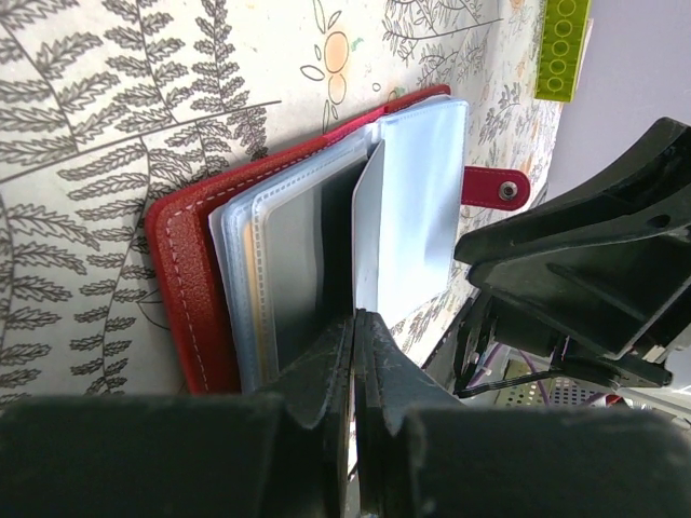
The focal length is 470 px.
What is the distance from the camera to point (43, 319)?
0.258ft

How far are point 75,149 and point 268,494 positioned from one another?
2.64 inches

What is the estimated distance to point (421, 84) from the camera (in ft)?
0.620

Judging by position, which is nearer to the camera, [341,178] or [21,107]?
[21,107]

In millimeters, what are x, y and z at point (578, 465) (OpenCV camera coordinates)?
(15, 14, 30)

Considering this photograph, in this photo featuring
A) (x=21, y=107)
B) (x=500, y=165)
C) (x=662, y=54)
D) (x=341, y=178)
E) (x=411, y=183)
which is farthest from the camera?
(x=662, y=54)

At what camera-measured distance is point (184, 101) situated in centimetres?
9.2

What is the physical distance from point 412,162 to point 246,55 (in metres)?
0.088

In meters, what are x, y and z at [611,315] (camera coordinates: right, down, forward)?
(0.122, 0.026, 0.207)

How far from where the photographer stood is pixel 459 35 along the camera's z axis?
0.696ft

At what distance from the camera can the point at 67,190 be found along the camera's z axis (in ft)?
0.252

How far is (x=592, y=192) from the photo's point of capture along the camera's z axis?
0.716 feet

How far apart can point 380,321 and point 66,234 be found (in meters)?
0.078

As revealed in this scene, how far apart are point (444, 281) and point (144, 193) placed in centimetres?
17.4

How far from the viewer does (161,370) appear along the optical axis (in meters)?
0.104

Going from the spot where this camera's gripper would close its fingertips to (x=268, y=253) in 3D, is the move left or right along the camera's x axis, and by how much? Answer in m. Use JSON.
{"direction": "left", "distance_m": 0.021}

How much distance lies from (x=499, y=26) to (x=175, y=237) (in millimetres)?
247

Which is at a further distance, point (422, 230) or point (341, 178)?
point (422, 230)

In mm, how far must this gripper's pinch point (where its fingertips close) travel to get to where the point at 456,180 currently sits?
92

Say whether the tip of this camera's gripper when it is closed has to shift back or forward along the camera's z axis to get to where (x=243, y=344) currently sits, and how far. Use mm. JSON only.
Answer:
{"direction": "back", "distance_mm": 38}

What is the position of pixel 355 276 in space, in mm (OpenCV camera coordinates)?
(4, 6, 159)

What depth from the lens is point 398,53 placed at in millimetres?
164

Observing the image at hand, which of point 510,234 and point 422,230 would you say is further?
point 510,234

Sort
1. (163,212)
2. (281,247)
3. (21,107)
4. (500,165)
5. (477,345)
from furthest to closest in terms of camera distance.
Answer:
(477,345), (500,165), (281,247), (163,212), (21,107)

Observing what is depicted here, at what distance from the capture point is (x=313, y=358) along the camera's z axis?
3.88 inches

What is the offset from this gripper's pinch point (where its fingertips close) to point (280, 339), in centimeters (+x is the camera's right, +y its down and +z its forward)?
(-2.1, 0.1, -2.6)

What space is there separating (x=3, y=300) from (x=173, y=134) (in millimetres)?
41
